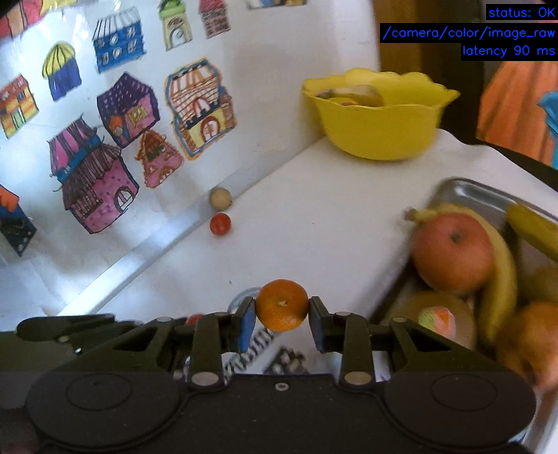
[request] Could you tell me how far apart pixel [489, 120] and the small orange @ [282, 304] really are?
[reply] Approximately 68.6 cm
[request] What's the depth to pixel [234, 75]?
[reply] Approximately 26.6 cm
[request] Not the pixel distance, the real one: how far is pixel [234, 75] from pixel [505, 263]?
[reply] Approximately 34.4 cm
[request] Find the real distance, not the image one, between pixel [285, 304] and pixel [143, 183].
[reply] Approximately 20.2 cm
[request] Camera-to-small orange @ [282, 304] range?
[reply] Approximately 13.2 cm
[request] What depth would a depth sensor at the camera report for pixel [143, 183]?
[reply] Approximately 24.0 cm
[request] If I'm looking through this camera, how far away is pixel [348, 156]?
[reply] Approximately 36.3 cm
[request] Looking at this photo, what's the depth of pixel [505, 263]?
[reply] Approximately 15.7 cm
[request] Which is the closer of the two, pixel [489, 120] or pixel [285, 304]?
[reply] Pixel [285, 304]
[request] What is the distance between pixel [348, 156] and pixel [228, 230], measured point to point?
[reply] Approximately 20.7 cm
